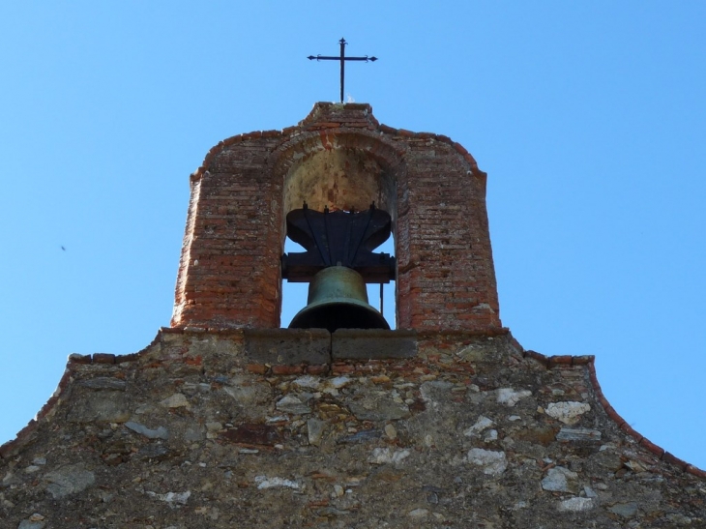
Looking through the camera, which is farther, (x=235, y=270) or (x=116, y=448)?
(x=235, y=270)

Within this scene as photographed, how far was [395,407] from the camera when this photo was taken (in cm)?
651

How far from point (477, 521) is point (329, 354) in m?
1.45

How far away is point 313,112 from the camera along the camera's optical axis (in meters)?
9.14

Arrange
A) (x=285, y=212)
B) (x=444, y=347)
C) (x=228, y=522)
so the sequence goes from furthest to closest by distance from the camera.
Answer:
(x=285, y=212) > (x=444, y=347) > (x=228, y=522)

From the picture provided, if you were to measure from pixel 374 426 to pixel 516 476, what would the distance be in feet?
2.67

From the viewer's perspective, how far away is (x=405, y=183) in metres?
8.54

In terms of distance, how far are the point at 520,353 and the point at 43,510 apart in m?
2.81

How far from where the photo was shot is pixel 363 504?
5930mm

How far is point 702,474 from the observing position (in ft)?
19.9

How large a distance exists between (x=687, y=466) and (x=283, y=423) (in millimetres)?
2134

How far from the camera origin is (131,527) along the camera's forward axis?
19.0 feet

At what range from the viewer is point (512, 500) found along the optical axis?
5.96 m

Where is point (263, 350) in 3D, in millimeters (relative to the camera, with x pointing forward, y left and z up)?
(6883, 522, -502)

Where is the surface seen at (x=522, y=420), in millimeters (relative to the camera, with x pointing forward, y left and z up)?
(6438, -926, -850)

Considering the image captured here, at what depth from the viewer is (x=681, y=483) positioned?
606cm

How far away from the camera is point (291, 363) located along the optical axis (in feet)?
22.3

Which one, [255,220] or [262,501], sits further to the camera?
[255,220]

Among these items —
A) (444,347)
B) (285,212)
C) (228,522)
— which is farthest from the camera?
(285,212)

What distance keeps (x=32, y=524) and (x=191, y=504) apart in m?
0.78

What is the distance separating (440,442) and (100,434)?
1.82 metres

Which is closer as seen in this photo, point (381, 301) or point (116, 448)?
point (116, 448)

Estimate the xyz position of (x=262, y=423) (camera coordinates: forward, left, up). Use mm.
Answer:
(6391, 490, -859)
